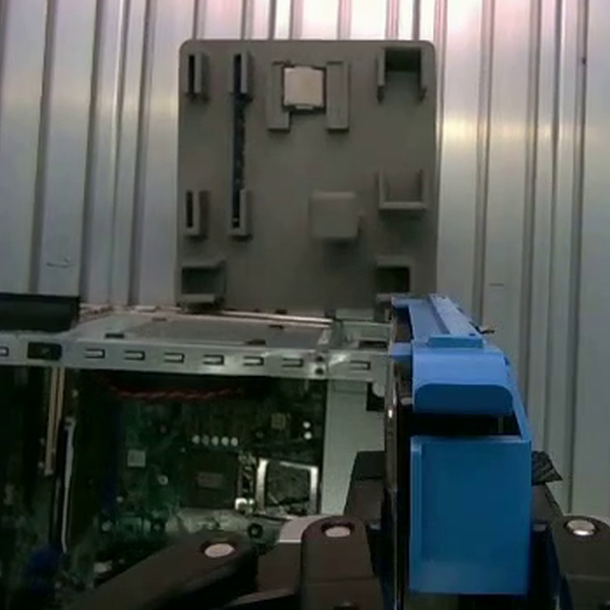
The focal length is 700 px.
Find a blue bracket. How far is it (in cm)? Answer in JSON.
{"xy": [469, 479], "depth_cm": 12.0}
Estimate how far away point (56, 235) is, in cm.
55.8
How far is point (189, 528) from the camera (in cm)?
52.6
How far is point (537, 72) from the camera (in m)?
0.58
